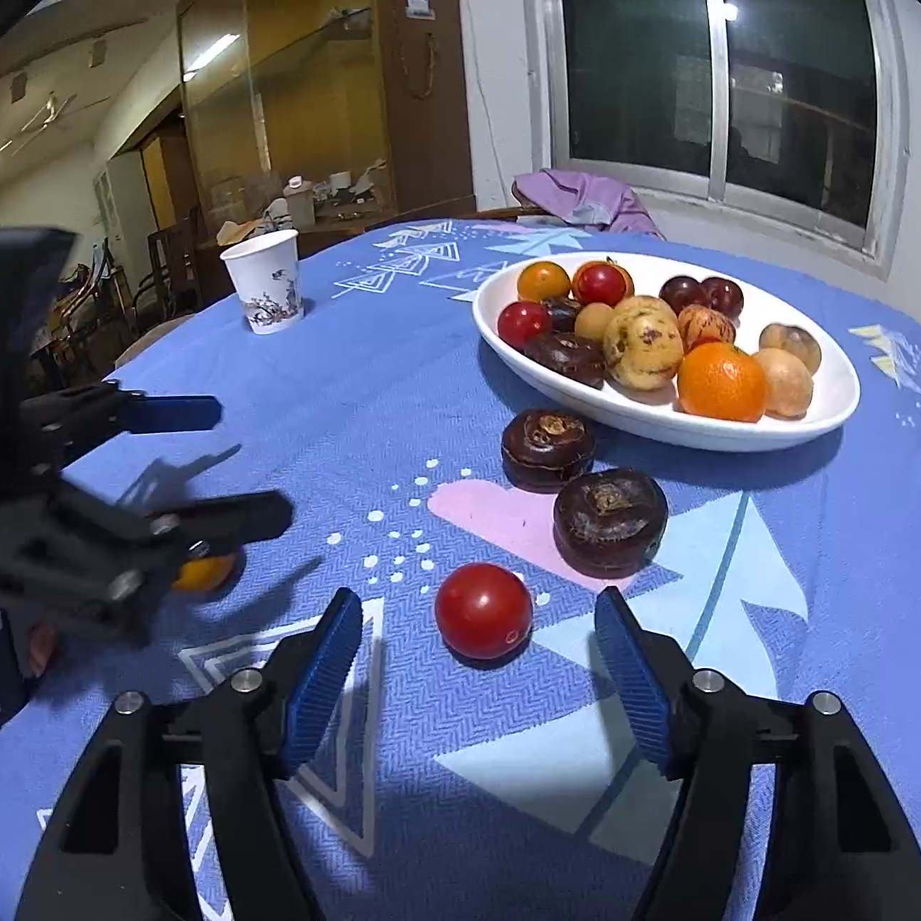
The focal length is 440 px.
With x set to the orange fruit at (205, 572)'s center column, would img[:, x:] contain the red tomato at (483, 608)'s center?
A. yes B. no
A
Would the red tomato at (483, 608) have to shift right in the image to move horizontally toward the orange fruit at (205, 572)?
A. yes B. no
B
